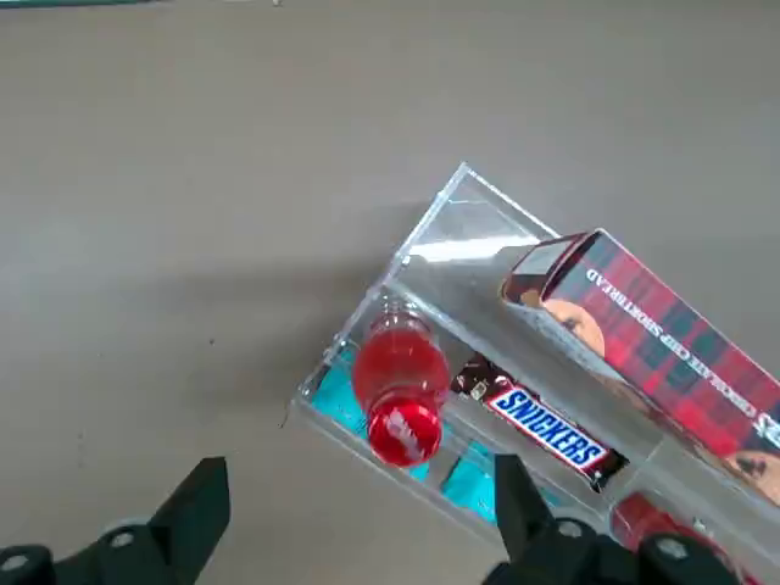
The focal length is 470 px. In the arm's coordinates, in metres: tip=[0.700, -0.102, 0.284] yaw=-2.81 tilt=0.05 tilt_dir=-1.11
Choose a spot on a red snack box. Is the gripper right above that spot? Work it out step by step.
Red snack box: pixel (645, 329)
Going straight down, the gripper lands at: (368, 442)
Offset right in the image ≈ 0.112 m
Offset up in the image ≈ 0.037 m
Image right, in the arm's axes = (cos(yaw), sin(yaw)) = (cos(-2.81), sin(-2.81)) = (-0.946, -0.326)
Image up, in the arm's axes = (-sin(yaw), cos(yaw)) = (0.326, -0.946)
Move = offset right × image right + offset up × image up = 0.112 × (-0.946, -0.326) + 0.037 × (0.326, -0.946) = (-0.094, -0.072) m
New position = tip + move = (0.700, -0.102) + (-0.094, -0.072) = (0.606, -0.174) m
Distance to move = √((-0.094)² + (-0.072)²) = 0.118 m
Lined up (within 0.02 m)? 0.118 ≥ 0.02, so no
